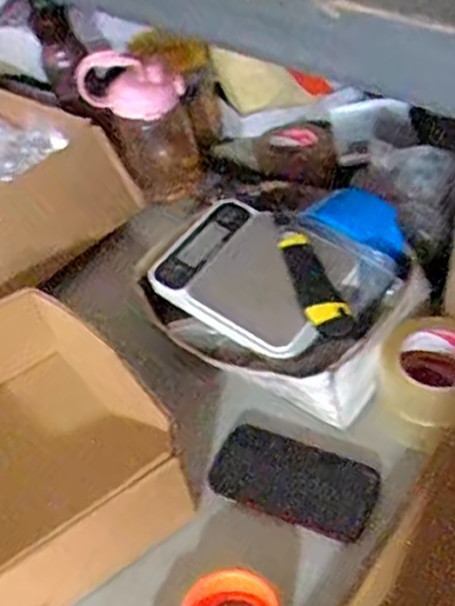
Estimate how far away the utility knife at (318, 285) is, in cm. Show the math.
Edges: (283, 234), (344, 337)
Physical size across the view ≈ 12.2 cm
Size in pixels = √((344 − 283)² + (337 − 234)²) = 120 px
Focal length ≈ 670 px
Depth = focal length × physical size / size in pixels = 670 × 12.2 / 120 = 68.1 cm
